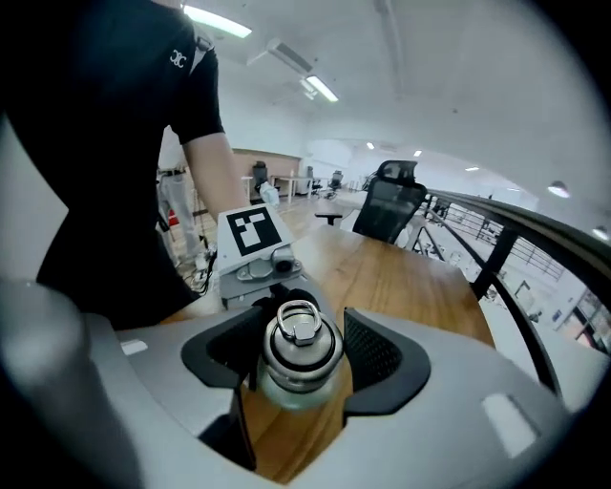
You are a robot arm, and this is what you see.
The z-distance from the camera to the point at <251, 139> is 311 cm.
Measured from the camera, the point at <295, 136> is 398 cm away.
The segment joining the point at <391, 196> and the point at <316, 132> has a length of 480 cm.
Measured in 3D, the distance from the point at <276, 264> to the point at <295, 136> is 506 cm.
